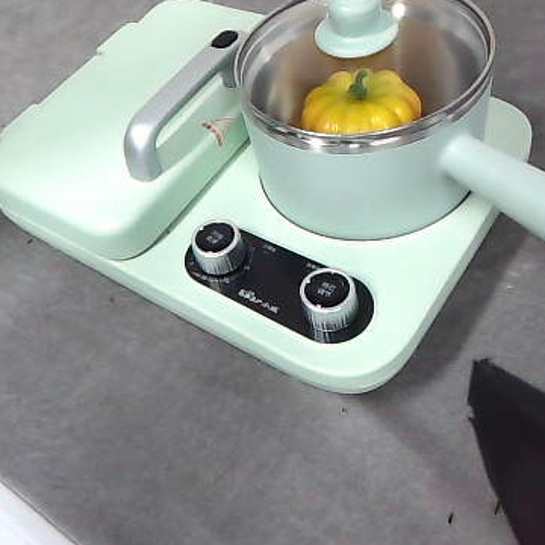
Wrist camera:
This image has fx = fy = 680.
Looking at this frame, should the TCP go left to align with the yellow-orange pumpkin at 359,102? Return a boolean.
false
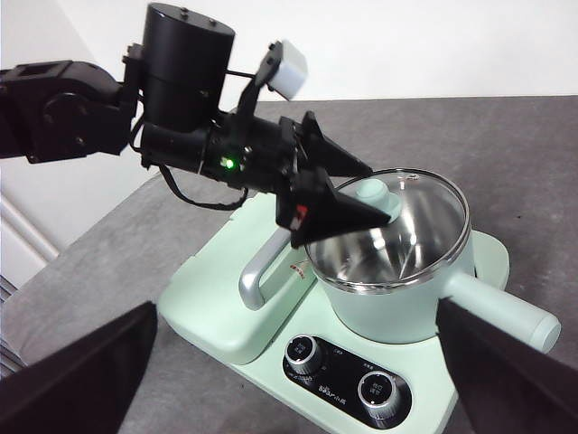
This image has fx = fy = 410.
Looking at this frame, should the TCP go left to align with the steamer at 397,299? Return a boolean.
false
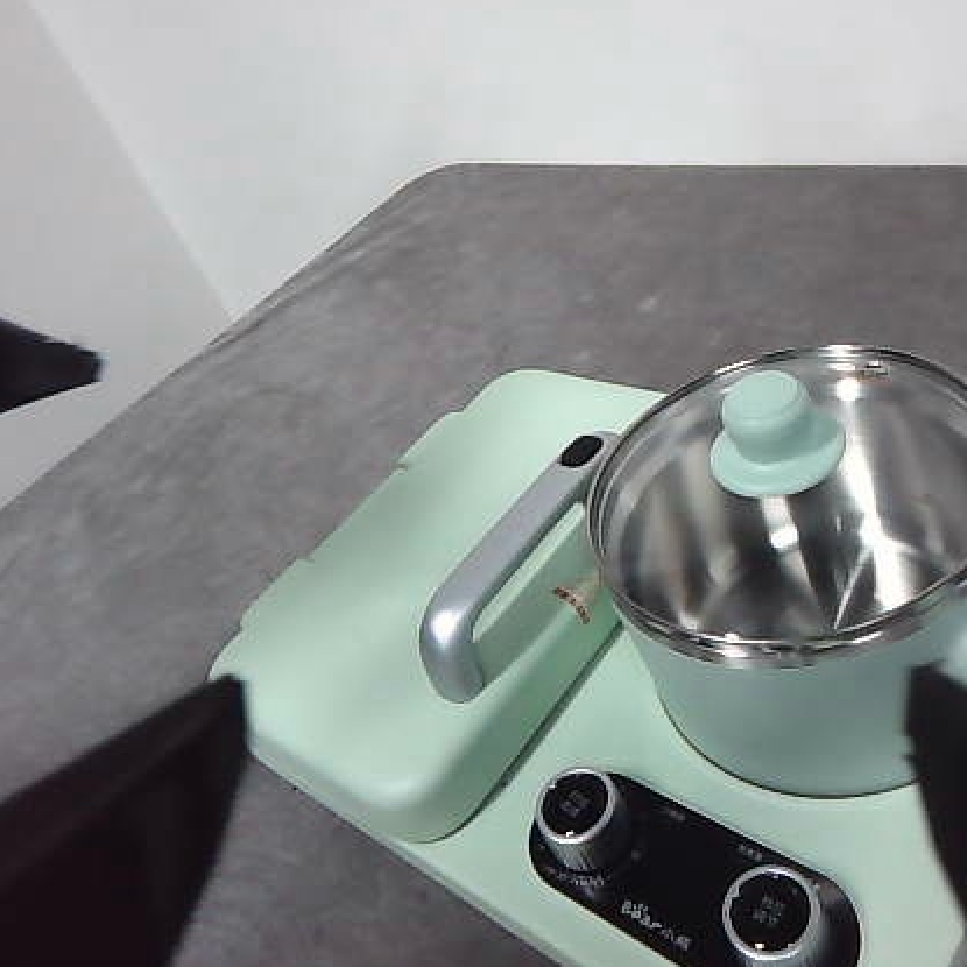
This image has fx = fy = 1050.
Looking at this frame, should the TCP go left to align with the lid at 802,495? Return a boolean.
false
